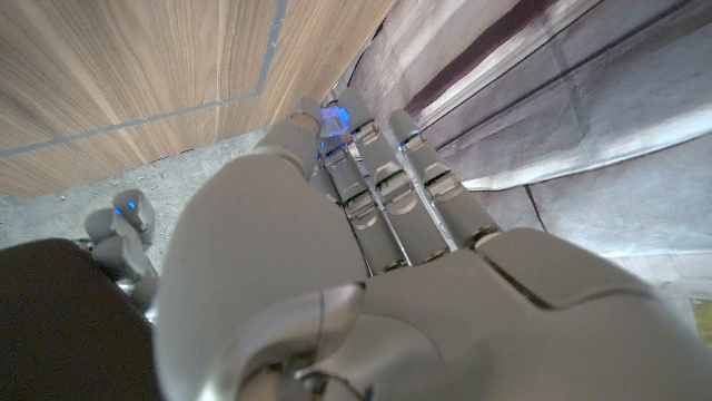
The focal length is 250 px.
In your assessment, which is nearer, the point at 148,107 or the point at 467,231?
the point at 467,231

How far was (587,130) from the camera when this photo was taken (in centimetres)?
32.5

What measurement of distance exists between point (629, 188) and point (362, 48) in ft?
1.825

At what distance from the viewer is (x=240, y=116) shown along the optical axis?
638mm

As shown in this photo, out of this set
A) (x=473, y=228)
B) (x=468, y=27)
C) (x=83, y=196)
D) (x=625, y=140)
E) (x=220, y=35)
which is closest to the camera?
(x=473, y=228)

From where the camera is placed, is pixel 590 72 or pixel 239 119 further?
pixel 239 119

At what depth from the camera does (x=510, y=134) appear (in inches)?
16.35

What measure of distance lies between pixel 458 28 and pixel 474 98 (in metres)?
0.111

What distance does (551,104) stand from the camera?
0.354m

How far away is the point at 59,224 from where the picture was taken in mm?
548

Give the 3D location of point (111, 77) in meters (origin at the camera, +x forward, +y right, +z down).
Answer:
(0.337, -0.325, -0.162)

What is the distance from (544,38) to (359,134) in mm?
381

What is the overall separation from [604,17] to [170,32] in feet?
1.724

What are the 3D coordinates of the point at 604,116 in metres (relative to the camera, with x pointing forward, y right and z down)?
(0.308, 0.316, -0.103)

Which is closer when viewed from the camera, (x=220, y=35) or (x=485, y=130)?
(x=220, y=35)

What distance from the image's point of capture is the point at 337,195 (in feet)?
0.426

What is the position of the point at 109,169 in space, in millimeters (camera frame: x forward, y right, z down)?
(568, -553, -78)

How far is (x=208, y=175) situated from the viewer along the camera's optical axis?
2.330ft

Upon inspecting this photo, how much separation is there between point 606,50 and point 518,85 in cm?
10.1

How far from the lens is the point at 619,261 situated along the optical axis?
1.243 ft

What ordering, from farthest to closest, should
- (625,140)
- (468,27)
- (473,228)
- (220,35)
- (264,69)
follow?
(264,69)
(468,27)
(220,35)
(625,140)
(473,228)

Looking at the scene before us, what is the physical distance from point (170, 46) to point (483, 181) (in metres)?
0.551

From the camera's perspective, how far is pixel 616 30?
0.281 m
